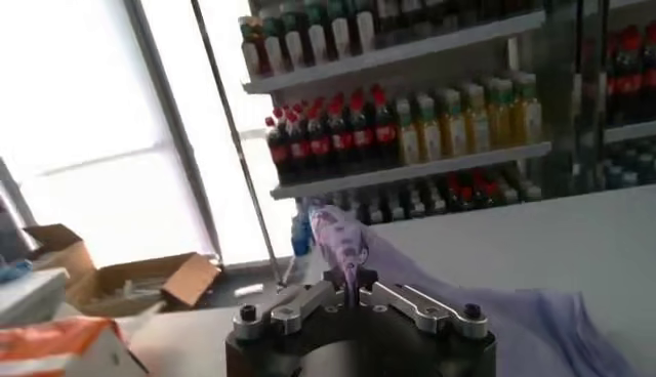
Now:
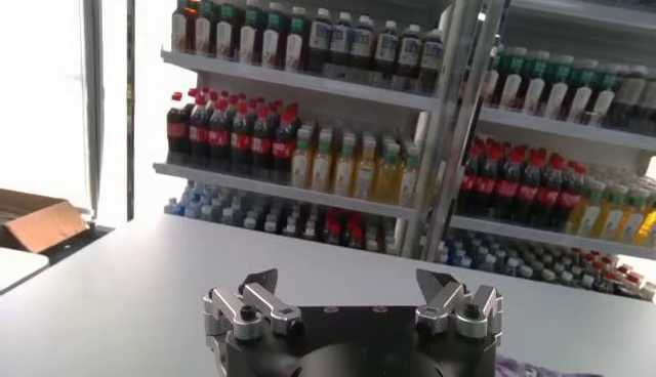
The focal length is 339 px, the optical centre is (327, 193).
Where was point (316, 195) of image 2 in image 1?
[433, 165]
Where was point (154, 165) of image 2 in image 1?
[271, 193]
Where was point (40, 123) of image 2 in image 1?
[152, 194]
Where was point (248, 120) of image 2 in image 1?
[343, 117]
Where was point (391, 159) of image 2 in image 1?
[505, 98]
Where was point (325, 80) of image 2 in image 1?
[409, 45]
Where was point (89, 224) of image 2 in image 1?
[219, 267]
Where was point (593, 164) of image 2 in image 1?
out of view
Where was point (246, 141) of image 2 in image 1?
[349, 139]
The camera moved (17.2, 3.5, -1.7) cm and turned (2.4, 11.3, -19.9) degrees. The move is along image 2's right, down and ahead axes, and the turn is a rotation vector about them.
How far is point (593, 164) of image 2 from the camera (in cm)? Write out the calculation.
Match in image 1: out of view, so can't triangulate
Estimated depth ≈ 140.0 cm
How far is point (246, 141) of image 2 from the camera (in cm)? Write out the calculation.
Match in image 1: (349, 139)
Lens distortion: small
Without the rotation = (349, 139) rotated by (-2.4, -11.3, 19.9) degrees = (298, 152)
Parallax in x = 298 − 246 = 52 px
Pixels from centre = 298 − 327 = -29 px
Depth = (focal length × move right − pixels from centre × move ahead) ÷ parallax = (339 × 17.2 − (-29) × (-1.7)) ÷ 52 = (5830.8 − 49.3) ÷ 52 = 5781.5 ÷ 52 = 111.2 cm
